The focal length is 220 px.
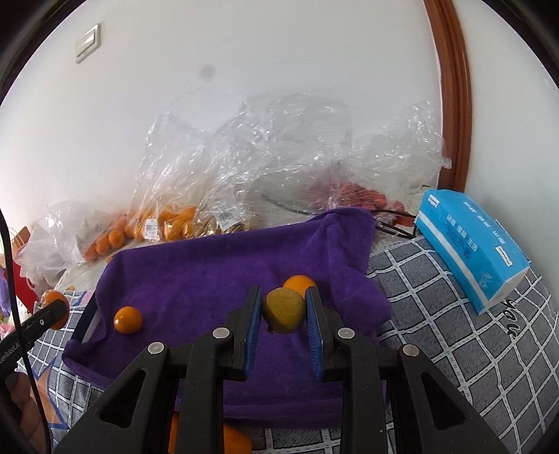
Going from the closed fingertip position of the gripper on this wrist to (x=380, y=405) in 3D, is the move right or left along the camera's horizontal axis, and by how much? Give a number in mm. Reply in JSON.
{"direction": "right", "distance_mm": 25}

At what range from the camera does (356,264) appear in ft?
0.72

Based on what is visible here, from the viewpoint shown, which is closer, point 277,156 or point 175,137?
point 277,156

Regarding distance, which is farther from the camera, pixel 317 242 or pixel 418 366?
pixel 317 242

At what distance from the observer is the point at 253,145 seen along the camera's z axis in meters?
0.25

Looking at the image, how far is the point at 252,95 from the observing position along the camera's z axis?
318 millimetres

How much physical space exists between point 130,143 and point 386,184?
0.50 m

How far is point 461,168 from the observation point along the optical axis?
13.84 inches

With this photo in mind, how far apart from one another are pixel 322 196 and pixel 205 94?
0.28m

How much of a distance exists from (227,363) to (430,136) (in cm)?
38.9

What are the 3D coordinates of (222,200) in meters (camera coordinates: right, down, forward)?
(-0.089, -0.054, 0.298)

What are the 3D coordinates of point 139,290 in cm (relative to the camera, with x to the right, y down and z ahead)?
(-20.1, 7.3, 24.4)

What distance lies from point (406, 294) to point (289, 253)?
0.14 metres

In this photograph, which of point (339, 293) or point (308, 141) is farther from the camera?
point (308, 141)

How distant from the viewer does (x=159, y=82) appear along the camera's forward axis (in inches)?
10.85

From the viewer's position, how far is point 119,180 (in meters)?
0.37

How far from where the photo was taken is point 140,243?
13.94 inches

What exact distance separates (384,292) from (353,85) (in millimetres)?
358

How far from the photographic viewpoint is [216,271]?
0.26 meters

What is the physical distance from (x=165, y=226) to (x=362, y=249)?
0.30 metres

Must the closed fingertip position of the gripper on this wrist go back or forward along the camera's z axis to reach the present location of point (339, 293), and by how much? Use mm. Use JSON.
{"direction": "forward", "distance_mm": 56}

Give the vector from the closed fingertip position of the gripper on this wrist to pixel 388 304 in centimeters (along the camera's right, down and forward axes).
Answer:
(7.6, 1.3, 1.1)

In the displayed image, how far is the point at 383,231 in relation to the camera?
26.7cm

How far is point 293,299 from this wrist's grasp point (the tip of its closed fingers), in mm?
23

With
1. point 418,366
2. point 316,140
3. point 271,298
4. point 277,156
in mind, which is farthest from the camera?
point 277,156

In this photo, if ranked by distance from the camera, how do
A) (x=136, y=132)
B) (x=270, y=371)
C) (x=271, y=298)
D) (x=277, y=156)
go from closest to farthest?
(x=271, y=298)
(x=270, y=371)
(x=277, y=156)
(x=136, y=132)

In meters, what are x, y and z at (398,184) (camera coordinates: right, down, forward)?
(0.194, -0.091, 0.321)
